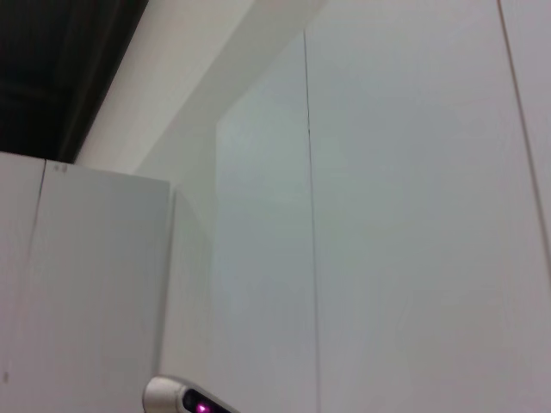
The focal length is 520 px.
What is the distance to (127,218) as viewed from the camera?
1.362 m

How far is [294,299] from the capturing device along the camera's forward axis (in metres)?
0.819

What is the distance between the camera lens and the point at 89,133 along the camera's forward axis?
100.25 inches

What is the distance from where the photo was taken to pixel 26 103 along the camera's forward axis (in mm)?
2732

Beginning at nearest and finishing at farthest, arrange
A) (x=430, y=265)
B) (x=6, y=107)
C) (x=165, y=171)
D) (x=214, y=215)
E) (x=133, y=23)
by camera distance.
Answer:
(x=430, y=265), (x=214, y=215), (x=165, y=171), (x=133, y=23), (x=6, y=107)

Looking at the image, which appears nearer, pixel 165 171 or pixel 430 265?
pixel 430 265

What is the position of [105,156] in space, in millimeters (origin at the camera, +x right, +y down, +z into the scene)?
(-728, -216, 2170)

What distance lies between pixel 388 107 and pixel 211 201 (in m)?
0.578

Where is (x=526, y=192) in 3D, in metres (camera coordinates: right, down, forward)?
(0.241, -0.016, 0.518)

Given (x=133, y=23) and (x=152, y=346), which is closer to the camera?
(x=152, y=346)

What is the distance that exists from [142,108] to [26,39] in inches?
41.08

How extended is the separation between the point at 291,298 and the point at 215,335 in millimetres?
266

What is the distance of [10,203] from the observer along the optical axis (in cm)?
125.8

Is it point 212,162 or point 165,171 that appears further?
point 165,171

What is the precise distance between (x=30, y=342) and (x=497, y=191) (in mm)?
1061

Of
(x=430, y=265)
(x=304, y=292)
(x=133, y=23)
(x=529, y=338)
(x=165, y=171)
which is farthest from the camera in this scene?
(x=133, y=23)

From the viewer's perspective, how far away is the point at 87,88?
238.6cm

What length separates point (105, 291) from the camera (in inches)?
50.47

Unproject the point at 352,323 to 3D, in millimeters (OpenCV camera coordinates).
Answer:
(95, 153, 697)

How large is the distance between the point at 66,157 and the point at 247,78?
1887 mm

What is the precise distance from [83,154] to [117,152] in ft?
2.200

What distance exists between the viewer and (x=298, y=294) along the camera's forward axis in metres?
0.810

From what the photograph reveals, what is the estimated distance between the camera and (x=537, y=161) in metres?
0.514
